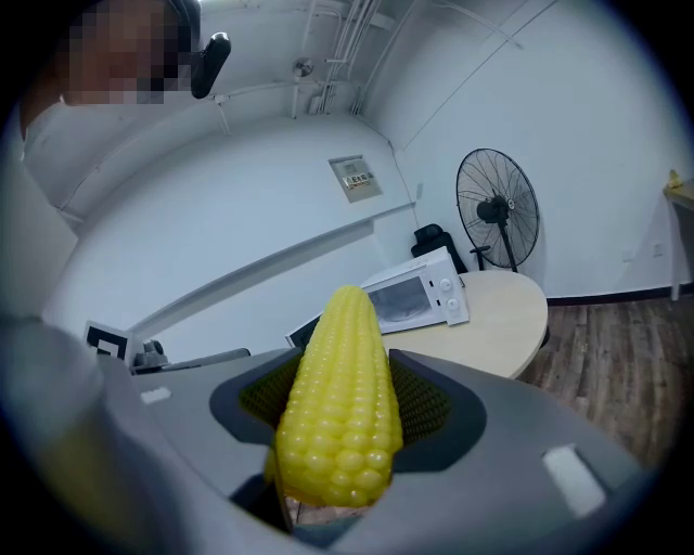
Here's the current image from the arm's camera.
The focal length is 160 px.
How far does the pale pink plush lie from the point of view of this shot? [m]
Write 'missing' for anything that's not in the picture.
missing
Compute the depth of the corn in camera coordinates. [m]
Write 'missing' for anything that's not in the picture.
0.06
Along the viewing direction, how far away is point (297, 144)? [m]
1.45
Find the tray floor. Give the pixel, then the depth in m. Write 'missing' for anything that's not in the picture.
missing
